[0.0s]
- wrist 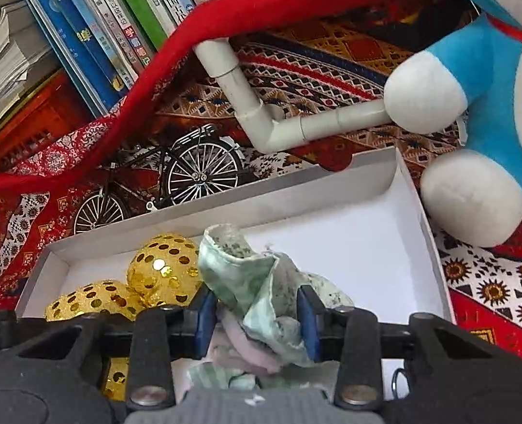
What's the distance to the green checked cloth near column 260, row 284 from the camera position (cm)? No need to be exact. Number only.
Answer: 13
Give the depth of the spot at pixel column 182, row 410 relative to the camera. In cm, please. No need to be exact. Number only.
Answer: 5
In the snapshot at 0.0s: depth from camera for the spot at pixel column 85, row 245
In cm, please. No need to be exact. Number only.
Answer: 28
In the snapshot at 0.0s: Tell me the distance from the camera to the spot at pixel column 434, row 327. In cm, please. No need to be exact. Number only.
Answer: 8
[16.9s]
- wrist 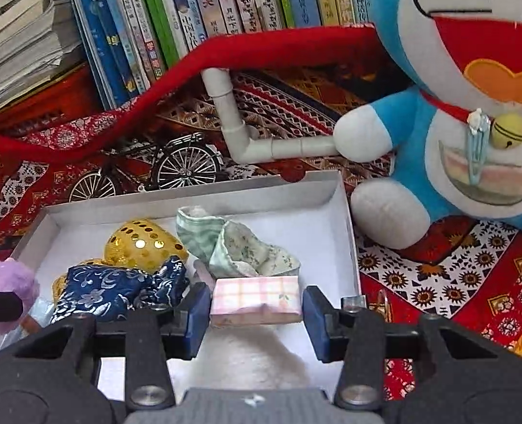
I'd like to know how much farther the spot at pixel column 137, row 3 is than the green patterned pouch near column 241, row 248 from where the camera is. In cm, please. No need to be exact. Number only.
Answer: 8
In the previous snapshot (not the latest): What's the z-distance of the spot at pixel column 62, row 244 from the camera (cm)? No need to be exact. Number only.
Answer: 28
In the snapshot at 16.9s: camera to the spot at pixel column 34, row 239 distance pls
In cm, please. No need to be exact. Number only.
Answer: 31
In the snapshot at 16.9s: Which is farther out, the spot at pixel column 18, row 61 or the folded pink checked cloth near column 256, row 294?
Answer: spot at pixel column 18, row 61
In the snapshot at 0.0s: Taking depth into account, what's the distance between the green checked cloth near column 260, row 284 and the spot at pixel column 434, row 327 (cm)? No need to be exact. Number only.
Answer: 6
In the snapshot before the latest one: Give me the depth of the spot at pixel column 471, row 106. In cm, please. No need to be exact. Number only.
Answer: 15
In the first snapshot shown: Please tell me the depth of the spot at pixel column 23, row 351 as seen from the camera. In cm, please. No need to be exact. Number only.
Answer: 7
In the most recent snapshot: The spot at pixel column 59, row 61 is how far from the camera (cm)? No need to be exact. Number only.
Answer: 30
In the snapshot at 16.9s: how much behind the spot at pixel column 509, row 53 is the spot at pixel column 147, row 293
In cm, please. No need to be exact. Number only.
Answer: 7
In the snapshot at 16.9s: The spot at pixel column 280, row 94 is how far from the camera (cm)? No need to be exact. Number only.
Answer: 36
